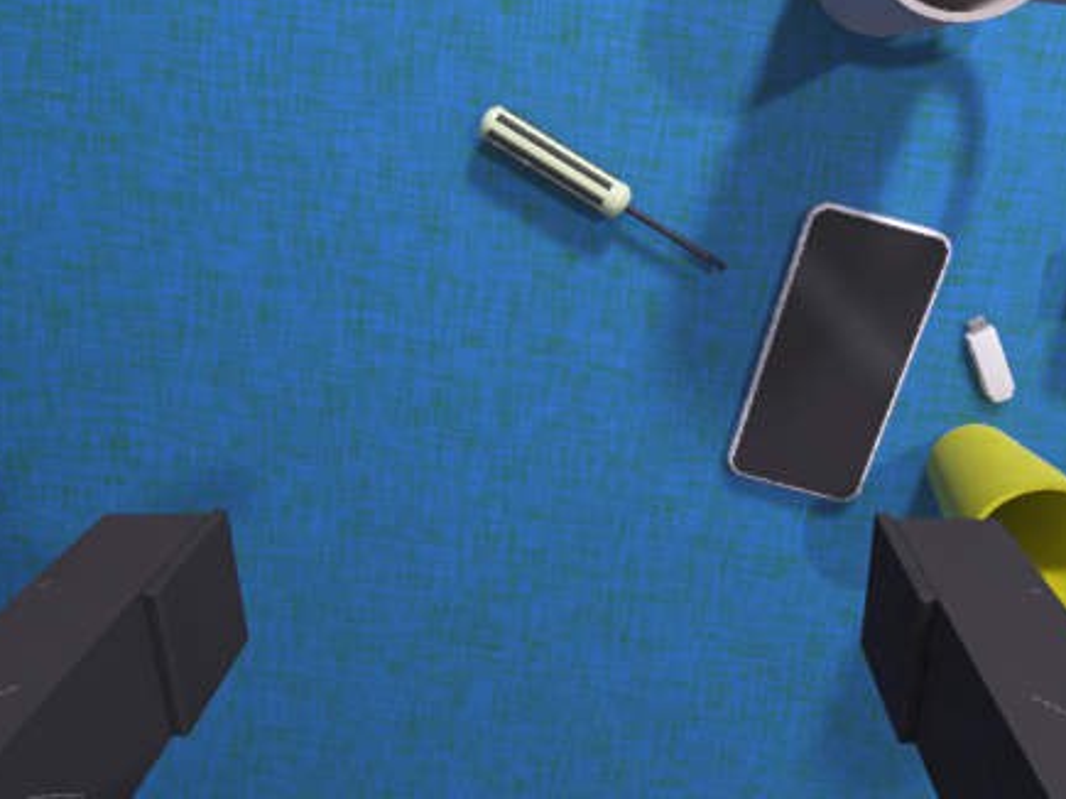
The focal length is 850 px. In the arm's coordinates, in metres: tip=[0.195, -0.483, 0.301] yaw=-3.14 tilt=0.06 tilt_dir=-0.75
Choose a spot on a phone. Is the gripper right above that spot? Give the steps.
Phone: pixel (836, 351)
Where the gripper would land: (632, 216)
Gap right in the picture ~ 0.104 m
Gap up in the picture ~ -0.066 m
Picture right, in the arm's axes = (cos(yaw), sin(yaw)) = (cos(-3.14), sin(-3.14)) = (-1.000, -0.002)
Picture up, in the arm's axes = (-sin(yaw), cos(yaw)) = (0.002, -1.000)
Move = gap right * picture right + gap up * picture up = 0.104 * (-1.000, -0.002) + (-0.066) * (0.002, -1.000) = (-0.104, 0.066) m
New position = tip + move = (0.195, -0.483) + (-0.104, 0.066) = (0.091, -0.417) m
Distance to move = sqrt((-0.104)**2 + 0.066**2) = 0.123 m
Lined up (within 0.02 m)? 0.123 >= 0.02, so no
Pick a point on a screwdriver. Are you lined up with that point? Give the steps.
Screwdriver: pixel (569, 172)
Where the gripper would land: (632, 216)
Gap right in the picture ~ -0.029 m
Gap up in the picture ~ 0.023 m
Picture right, in the arm's axes = (cos(yaw), sin(yaw)) = (cos(-3.14), sin(-3.14)) = (-1.000, -0.002)
Picture up, in the arm's axes = (-sin(yaw), cos(yaw)) = (0.002, -1.000)
Move = gap right * picture right + gap up * picture up = -0.029 * (-1.000, -0.002) + 0.023 * (0.002, -1.000) = (0.029, -0.023) m
New position = tip + move = (0.195, -0.483) + (0.029, -0.023) = (0.224, -0.506) m
Distance to move = sqrt(0.029**2 + (-0.023)**2) = 0.037 m
Lined up (within 0.02 m)? 0.037 >= 0.02, so no
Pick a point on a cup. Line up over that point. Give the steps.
Cup: pixel (1037, 518)
Where the gripper would land: (632, 216)
Gap right in the picture ~ 0.201 m
Gap up in the picture ~ -0.140 m
Picture right, in the arm's axes = (cos(yaw), sin(yaw)) = (cos(-3.14), sin(-3.14)) = (-1.000, -0.002)
Picture up, in the arm's axes = (-sin(yaw), cos(yaw)) = (0.002, -1.000)
Move = gap right * picture right + gap up * picture up = 0.201 * (-1.000, -0.002) + (-0.140) * (0.002, -1.000) = (-0.201, 0.140) m
New position = tip + move = (0.195, -0.483) + (-0.201, 0.140) = (-0.006, -0.343) m
Distance to move = sqrt((-0.201)**2 + 0.140**2) = 0.245 m
Lined up to begin with (within 0.02 m)? 0.245 >= 0.02, so no
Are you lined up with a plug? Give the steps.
Plug: pixel (988, 361)
Where the gripper would land: (632, 216)
Gap right in the picture ~ 0.179 m
Gap up in the picture ~ -0.070 m
Picture right, in the arm's axes = (cos(yaw), sin(yaw)) = (cos(-3.14), sin(-3.14)) = (-1.000, -0.002)
Picture up, in the arm's axes = (-sin(yaw), cos(yaw)) = (0.002, -1.000)
Move = gap right * picture right + gap up * picture up = 0.179 * (-1.000, -0.002) + (-0.070) * (0.002, -1.000) = (-0.179, 0.070) m
New position = tip + move = (0.195, -0.483) + (-0.179, 0.070) = (0.016, -0.413) m
Distance to move = sqrt((-0.179)**2 + 0.070**2) = 0.192 m
Lined up (within 0.02 m)? 0.192 >= 0.02, so no
